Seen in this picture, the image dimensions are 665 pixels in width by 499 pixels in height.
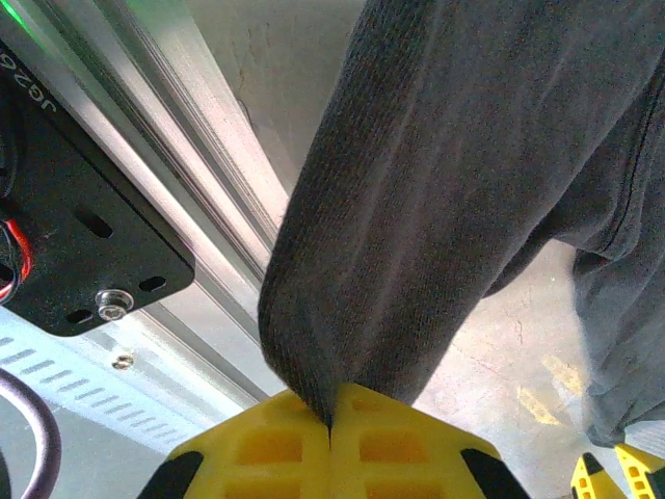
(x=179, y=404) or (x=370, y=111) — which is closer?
(x=370, y=111)

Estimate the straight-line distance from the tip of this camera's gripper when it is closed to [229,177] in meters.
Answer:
0.088

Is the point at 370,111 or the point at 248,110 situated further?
the point at 248,110

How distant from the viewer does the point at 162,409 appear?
242 mm

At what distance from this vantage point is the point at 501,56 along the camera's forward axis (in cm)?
12.3

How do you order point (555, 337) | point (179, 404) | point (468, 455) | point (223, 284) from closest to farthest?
point (468, 455), point (223, 284), point (179, 404), point (555, 337)

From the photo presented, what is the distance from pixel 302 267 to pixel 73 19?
93 mm

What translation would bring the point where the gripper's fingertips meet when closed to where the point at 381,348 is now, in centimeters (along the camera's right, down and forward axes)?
(1.9, -0.1, 5.1)

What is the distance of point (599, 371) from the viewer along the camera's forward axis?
32.0 centimetres

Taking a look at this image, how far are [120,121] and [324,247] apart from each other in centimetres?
8.9

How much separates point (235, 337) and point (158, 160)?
103mm

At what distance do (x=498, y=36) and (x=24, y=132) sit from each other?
5.40 inches

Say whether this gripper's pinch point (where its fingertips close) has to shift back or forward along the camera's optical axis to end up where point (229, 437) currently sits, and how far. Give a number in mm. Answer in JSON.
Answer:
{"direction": "back", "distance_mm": 26}

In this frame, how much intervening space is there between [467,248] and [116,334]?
160 millimetres

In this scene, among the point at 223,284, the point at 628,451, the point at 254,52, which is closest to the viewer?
the point at 254,52

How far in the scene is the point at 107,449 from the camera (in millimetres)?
267

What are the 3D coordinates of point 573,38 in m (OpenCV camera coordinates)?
(0.080, -0.068, 0.130)

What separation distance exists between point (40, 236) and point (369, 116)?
0.127 metres

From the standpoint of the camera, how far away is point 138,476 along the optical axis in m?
0.306

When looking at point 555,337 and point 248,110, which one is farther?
point 555,337

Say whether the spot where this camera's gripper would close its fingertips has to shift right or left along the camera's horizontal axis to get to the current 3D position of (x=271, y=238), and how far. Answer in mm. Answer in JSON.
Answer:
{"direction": "left", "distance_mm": 24}

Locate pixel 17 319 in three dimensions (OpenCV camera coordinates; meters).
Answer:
(-0.130, 0.029, 0.169)

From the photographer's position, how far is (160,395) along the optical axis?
0.759ft

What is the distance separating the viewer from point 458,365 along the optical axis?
0.901 feet

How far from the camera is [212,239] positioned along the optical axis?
16.3 centimetres

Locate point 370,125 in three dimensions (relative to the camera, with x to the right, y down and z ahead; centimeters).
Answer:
(0.8, -2.2, 7.2)

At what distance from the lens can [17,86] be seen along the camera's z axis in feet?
0.352
